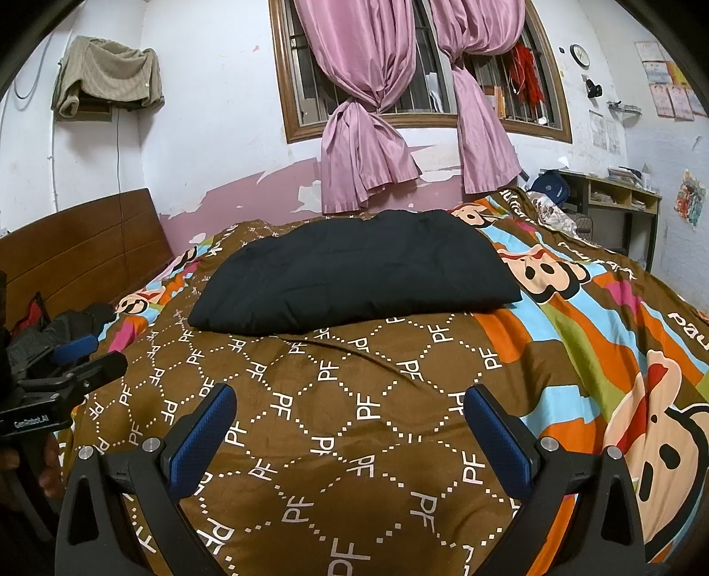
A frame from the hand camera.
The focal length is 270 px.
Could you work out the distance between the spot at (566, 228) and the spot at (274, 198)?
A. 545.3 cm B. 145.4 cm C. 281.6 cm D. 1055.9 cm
B
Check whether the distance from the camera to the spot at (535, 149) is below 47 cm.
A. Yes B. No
B
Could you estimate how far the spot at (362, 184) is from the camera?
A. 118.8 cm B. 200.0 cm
A
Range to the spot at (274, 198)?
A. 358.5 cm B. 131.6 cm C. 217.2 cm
B
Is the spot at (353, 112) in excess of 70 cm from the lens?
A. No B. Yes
B
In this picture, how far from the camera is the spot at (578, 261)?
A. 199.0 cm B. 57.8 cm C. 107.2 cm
B
